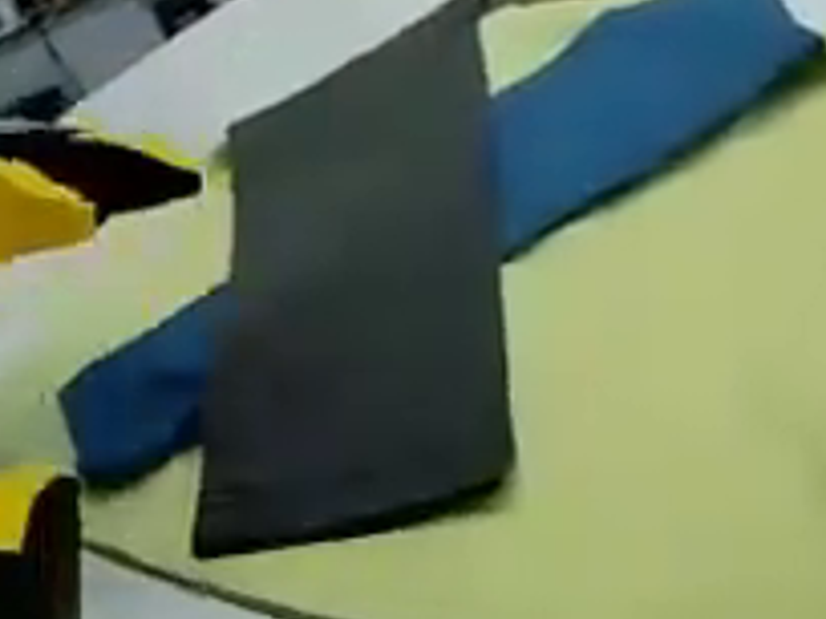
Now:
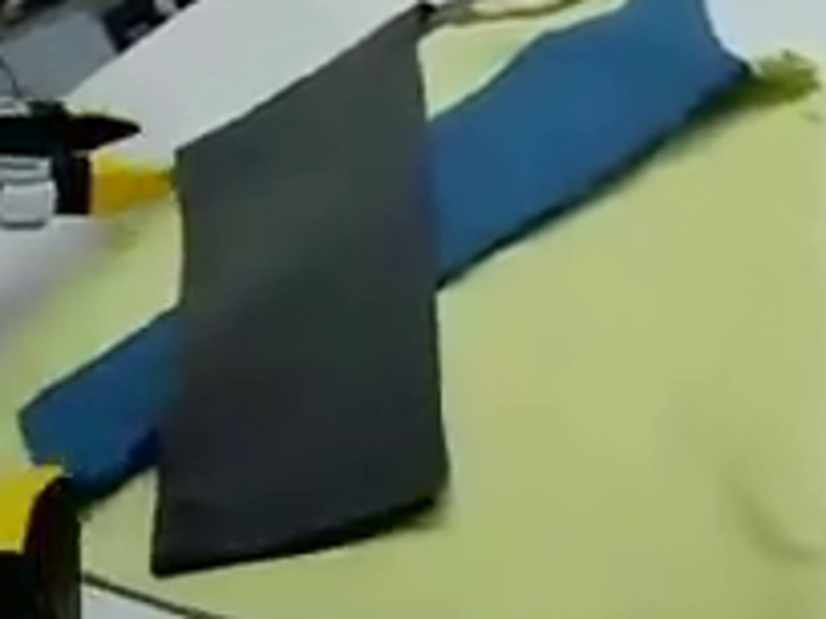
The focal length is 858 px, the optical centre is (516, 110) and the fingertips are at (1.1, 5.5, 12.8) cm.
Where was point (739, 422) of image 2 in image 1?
[820, 399]
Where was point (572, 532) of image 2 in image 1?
[647, 514]
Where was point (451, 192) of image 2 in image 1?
[515, 168]
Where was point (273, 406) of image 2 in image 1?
[324, 386]
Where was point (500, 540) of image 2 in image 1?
[569, 520]
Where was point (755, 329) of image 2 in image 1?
out of view
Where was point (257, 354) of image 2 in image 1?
[308, 332]
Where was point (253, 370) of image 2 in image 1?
[303, 349]
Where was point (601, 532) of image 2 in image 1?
[678, 514]
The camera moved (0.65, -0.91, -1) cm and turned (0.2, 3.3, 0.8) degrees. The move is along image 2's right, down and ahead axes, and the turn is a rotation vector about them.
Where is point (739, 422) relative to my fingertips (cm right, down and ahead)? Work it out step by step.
Match in image 1: (820, 399)
Lens distortion: too large to triangulate
Estimated depth ≈ 19.0 cm
Right of the camera ≈ 5.3 cm
Down from the camera ≈ 7.4 cm
Offset = (right, down, depth) - fingertips = (5.3, 7.4, 19.0) - (1.1, 5.5, 12.8) = (4.2, 1.9, 6.2) cm
Is that point where the fingertips would close? no
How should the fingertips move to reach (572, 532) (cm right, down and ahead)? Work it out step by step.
Match in image 1: (647, 514)
Lens distortion: too large to triangulate
Estimated depth ≈ 17.7 cm
Right of the camera ≈ 1.3 cm
Down from the camera ≈ 9.5 cm
Offset = (right, down, depth) - fingertips = (1.3, 9.5, 17.7) - (1.1, 5.5, 12.8) = (0.2, 4.0, 4.9) cm
Is that point where the fingertips would close? no
